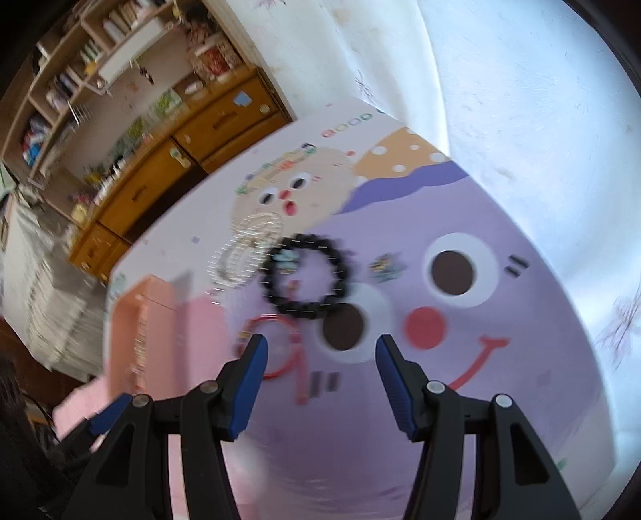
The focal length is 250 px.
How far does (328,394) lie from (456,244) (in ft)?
0.538

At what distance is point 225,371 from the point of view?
0.285ft

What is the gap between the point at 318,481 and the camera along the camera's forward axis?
147 mm

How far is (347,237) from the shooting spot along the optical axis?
230 millimetres

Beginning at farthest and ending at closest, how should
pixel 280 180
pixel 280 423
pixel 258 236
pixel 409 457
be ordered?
pixel 280 180, pixel 258 236, pixel 280 423, pixel 409 457

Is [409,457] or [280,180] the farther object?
[280,180]

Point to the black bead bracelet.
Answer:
[305, 280]

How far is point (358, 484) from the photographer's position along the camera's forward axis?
137 mm

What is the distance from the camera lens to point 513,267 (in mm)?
160

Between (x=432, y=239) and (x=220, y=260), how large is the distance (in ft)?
0.785

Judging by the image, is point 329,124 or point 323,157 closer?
point 323,157

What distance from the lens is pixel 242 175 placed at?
350 mm

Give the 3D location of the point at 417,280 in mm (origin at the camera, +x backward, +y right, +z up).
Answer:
(-189, 78, -4)

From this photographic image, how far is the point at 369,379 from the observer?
172 mm

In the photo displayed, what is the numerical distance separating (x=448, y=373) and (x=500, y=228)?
136mm

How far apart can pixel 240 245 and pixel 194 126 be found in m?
0.620

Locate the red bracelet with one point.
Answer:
(277, 348)

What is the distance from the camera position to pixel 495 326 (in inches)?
5.92

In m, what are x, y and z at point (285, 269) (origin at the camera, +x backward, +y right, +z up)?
(-0.241, -0.036, 0.006)
